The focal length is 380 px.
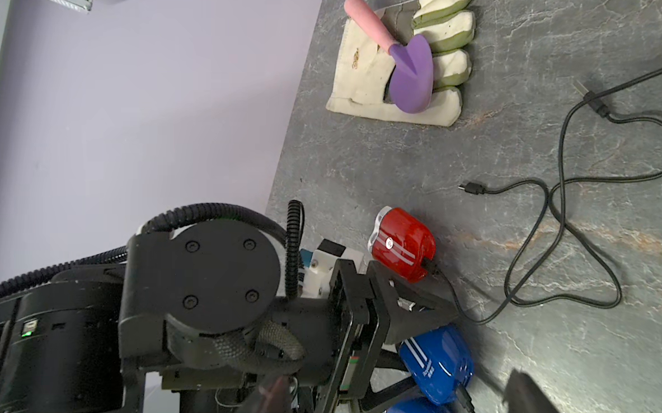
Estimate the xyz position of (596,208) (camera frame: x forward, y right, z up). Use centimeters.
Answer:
(22.6, 17.8, -0.1)

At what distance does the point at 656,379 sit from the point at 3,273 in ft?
2.560

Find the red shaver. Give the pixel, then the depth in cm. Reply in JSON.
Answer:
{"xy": [401, 245], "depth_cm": 34.2}

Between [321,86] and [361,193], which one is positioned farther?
[321,86]

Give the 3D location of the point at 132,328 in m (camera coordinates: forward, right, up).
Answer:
(0.185, -0.084, -0.049)

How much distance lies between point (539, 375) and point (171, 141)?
60.2 centimetres

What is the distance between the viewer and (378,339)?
0.231m

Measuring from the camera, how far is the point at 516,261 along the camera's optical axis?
273 mm

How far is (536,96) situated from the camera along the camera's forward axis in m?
0.273

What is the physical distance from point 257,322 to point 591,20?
0.953ft

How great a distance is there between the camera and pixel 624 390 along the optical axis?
8.04 inches

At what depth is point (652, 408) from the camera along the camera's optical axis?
192 mm

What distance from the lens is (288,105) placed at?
2.322 feet

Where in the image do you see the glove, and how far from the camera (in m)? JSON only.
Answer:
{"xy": [365, 89], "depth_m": 0.463}

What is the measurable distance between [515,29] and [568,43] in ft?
0.179

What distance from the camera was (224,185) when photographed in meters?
0.707

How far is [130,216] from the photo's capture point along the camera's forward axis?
2.196 ft

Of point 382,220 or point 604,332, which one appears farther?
point 382,220

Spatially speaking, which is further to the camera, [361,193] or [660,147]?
[361,193]

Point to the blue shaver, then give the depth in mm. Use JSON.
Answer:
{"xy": [437, 363], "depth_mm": 282}
